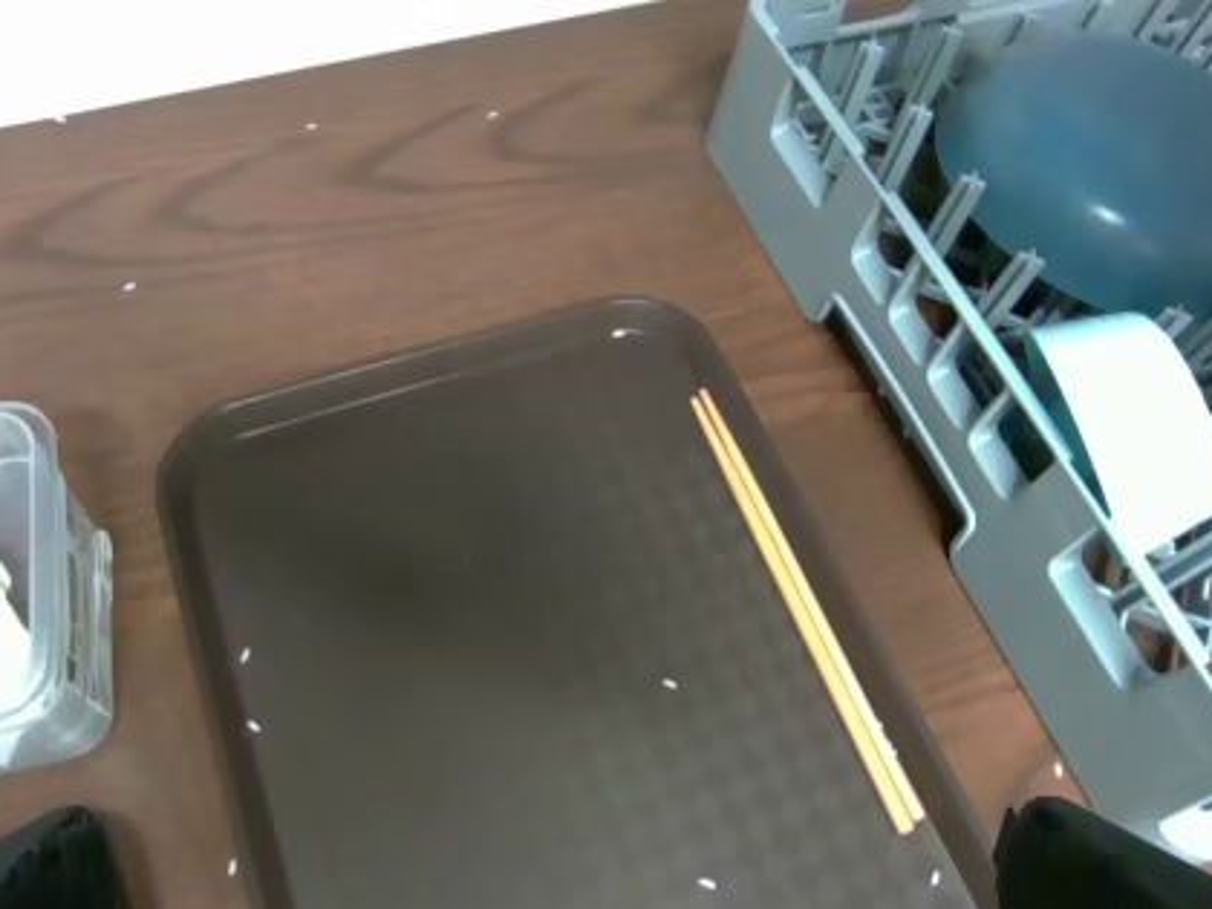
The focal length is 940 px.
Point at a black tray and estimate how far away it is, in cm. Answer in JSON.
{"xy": [572, 846], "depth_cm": 40.5}
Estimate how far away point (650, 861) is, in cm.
40.4
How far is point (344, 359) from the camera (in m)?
0.511
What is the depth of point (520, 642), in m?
0.444
